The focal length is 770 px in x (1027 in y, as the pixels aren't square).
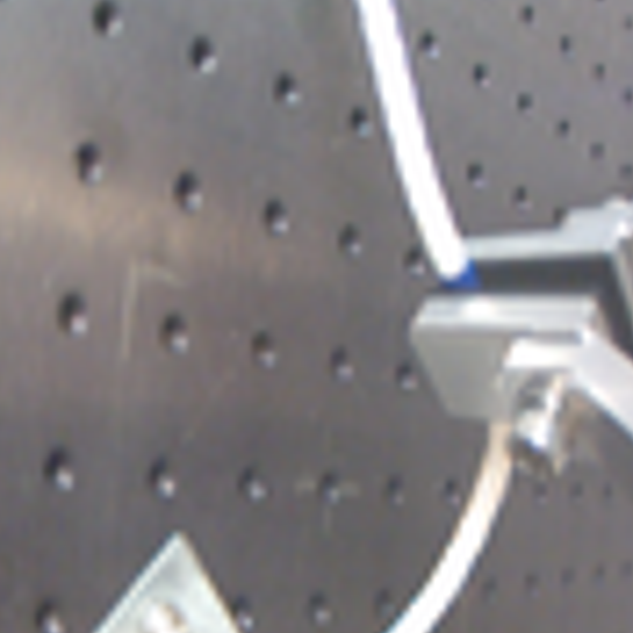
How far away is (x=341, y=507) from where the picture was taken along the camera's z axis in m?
0.202

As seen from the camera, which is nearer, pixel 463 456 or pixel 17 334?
pixel 17 334

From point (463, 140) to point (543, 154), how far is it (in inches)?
1.67

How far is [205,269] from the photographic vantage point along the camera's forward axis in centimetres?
17.5

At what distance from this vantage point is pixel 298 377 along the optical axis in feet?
0.632

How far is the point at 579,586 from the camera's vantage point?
0.278 meters

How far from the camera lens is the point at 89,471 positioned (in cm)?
15.8

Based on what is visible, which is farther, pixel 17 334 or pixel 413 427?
pixel 413 427

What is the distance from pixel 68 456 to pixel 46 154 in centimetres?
4.8

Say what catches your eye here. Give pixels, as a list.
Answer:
- cable [377, 46]

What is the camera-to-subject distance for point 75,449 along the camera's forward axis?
156 millimetres

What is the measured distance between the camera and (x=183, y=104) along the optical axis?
0.171 metres

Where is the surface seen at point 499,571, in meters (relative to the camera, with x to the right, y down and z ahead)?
(0.062, 0.064, 0.247)

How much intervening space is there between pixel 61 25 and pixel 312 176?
7.1 cm

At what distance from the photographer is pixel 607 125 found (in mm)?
285

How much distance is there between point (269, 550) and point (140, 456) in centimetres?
4.1

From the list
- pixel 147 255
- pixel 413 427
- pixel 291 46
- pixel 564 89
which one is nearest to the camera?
pixel 147 255

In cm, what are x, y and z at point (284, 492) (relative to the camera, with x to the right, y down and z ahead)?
(-0.8, 3.3, 19.0)
